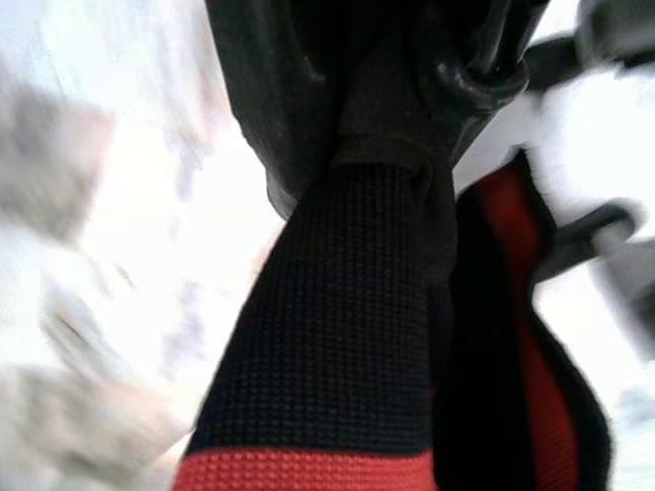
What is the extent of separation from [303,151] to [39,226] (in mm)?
1056

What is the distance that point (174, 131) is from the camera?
0.782 meters

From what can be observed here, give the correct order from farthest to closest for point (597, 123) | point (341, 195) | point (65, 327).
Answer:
point (65, 327) → point (597, 123) → point (341, 195)

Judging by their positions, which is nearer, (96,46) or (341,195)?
(341,195)

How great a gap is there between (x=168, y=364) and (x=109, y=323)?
16.6 centimetres

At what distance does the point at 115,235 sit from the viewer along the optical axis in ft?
2.824

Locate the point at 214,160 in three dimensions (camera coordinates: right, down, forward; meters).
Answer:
(-0.212, -0.159, 0.773)

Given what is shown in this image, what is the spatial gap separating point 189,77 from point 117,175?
10.00 inches

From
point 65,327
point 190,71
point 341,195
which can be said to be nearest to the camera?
point 341,195

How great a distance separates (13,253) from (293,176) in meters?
1.126

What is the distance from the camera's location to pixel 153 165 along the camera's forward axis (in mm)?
807

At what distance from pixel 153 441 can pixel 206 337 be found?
1.038 feet

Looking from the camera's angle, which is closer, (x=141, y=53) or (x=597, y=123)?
(x=597, y=123)

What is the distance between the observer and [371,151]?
60 millimetres

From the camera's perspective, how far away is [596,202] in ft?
2.082

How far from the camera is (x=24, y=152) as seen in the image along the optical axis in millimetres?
885

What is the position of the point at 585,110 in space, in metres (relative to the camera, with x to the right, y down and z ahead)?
(0.387, -0.203, 0.615)

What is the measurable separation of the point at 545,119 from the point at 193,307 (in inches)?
28.55

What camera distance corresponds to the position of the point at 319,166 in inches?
2.71

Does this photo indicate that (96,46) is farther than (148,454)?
No

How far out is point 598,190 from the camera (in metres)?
0.632

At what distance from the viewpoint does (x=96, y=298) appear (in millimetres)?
901

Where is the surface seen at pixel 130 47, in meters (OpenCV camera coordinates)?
(-0.371, -0.373, 0.774)
